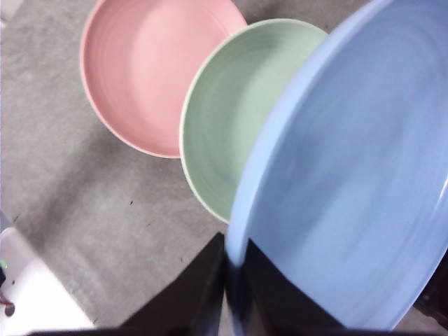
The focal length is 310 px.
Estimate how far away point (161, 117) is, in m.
0.375
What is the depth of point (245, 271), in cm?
9.1
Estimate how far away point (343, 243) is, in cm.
20.3
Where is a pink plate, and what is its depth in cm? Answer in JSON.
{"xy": [145, 48], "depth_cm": 36.0}
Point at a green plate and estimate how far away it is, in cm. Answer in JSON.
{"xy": [236, 87], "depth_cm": 28.6}
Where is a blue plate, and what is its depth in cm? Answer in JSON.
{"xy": [341, 199], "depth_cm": 18.6}
